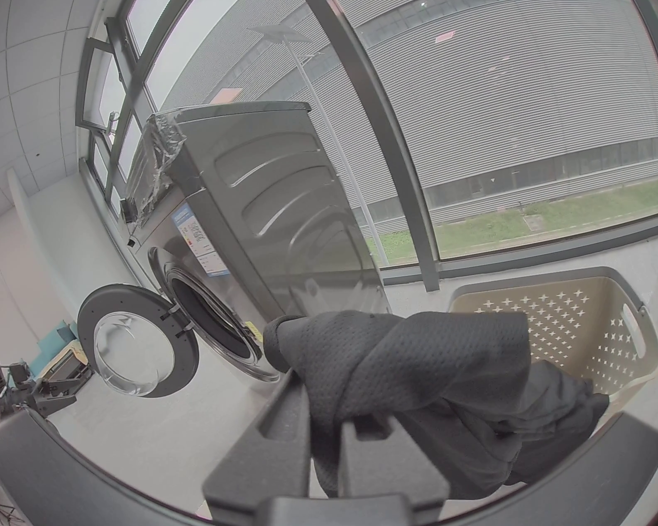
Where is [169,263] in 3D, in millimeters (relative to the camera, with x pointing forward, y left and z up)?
(425, 369, -7)

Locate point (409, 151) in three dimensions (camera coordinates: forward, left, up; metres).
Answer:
(0.771, -0.331, 0.442)

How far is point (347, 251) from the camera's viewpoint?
1.676 ft

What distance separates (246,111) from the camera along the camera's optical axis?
300 millimetres

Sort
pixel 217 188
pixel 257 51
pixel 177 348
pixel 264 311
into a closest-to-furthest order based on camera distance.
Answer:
pixel 217 188
pixel 264 311
pixel 177 348
pixel 257 51

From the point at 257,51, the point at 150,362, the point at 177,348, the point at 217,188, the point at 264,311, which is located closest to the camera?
the point at 217,188

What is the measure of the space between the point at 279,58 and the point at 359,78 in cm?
45.2

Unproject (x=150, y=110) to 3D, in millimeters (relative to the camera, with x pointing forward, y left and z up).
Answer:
(1091, 1383, 1151)

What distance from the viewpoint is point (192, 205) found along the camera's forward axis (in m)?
0.230

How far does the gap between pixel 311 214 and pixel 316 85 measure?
0.698m

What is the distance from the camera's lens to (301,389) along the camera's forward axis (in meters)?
0.072

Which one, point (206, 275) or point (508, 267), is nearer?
point (206, 275)

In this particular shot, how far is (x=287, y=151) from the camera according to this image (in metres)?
0.379

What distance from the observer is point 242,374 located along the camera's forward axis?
2.295 feet

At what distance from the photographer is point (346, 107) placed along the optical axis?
2.392ft

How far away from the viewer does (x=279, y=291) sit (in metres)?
0.327

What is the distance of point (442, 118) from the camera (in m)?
0.647

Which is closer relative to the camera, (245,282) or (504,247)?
(245,282)

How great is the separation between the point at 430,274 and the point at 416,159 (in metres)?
0.483

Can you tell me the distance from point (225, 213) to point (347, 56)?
2.243 ft

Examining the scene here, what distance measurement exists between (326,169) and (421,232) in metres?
0.484

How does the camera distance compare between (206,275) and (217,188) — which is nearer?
(217,188)

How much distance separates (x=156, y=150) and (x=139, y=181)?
0.363 feet
